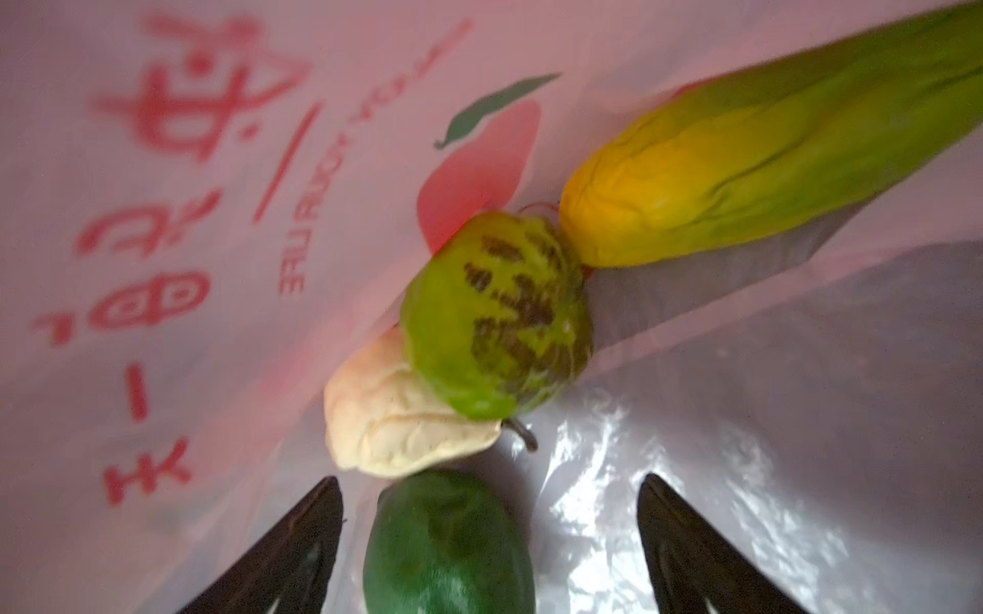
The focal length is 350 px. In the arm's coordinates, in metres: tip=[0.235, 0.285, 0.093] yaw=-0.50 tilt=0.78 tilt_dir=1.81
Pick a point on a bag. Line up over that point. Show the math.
Bag: pixel (755, 425)
Spot straight below the gripper: (574, 428)
Error right in the image ≈ 0.067 m
Error up in the image ≈ 0.009 m
Image right, in the arm's axes = (cos(yaw), sin(yaw)) = (cos(-0.50), sin(-0.50)) = (0.878, -0.479)
Image up, in the arm's axes = (-sin(yaw), cos(yaw)) = (0.479, 0.878)
Move = error right × image right + error up × image up = 0.067 × (0.878, -0.479) + 0.009 × (0.479, 0.878) = (0.063, -0.024) m
Target = tip + move = (0.235, 0.285) + (0.063, -0.024) = (0.298, 0.261) m
Length of the move = √(0.063² + (-0.024)²) = 0.067 m
Lined up before moving (within 0.02 m)? 0.067 ≥ 0.02, so no
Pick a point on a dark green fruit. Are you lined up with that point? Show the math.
Dark green fruit: pixel (447, 548)
Spot straight below the gripper: (574, 428)
Error right in the image ≈ -0.034 m
Error up in the image ≈ -0.037 m
Image right, in the arm's axes = (cos(yaw), sin(yaw)) = (cos(-0.50), sin(-0.50)) = (0.878, -0.479)
Image up, in the arm's axes = (-sin(yaw), cos(yaw)) = (0.479, 0.878)
Move = error right × image right + error up × image up = -0.034 × (0.878, -0.479) + (-0.037) × (0.479, 0.878) = (-0.048, -0.016) m
Target = tip + move = (0.235, 0.285) + (-0.048, -0.016) = (0.187, 0.269) m
Length of the move = √((-0.048)² + (-0.016)²) = 0.051 m
Lined up (within 0.02 m)? 0.051 ≥ 0.02, so no
